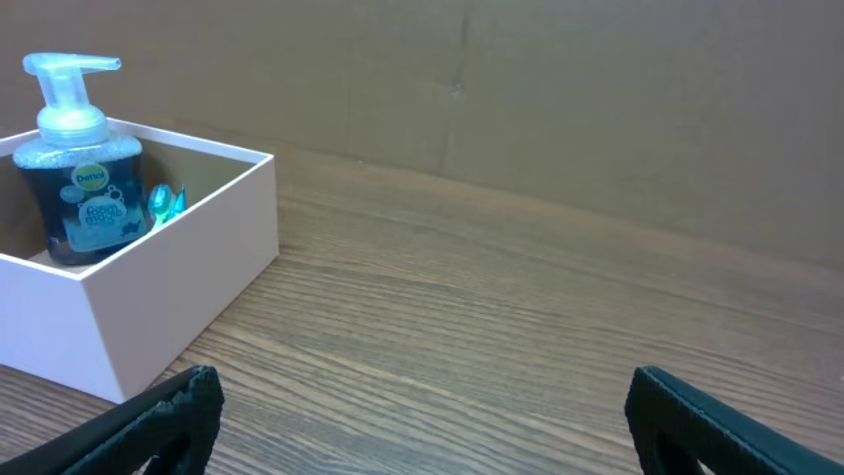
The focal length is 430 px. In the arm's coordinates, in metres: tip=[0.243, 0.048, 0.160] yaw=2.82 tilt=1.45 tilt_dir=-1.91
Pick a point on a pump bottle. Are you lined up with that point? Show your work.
Pump bottle: at (81, 185)
Spot straight below the gripper: below the image
Gap right in the image ≈ -0.255 m
Gap up in the image ≈ 0.238 m
Image right, in the arm's axes = (cos(yaw), sin(yaw)) = (cos(2.82), sin(2.82)) = (-0.949, 0.316)
Image up, in the arm's axes = (-sin(yaw), cos(yaw)) = (-0.316, -0.949)
Move = gap right · image right + gap up · image up = -0.255 · (-0.949, 0.316) + 0.238 · (-0.316, -0.949) = (0.167, -0.306) m
New position = tip + move = (0.243, 0.048) + (0.167, -0.306) = (0.410, -0.258) m
Length of the move = √(0.167² + (-0.306)²) = 0.349 m
Lined up (within 0.02 m)? 0.349 ≥ 0.02, so no
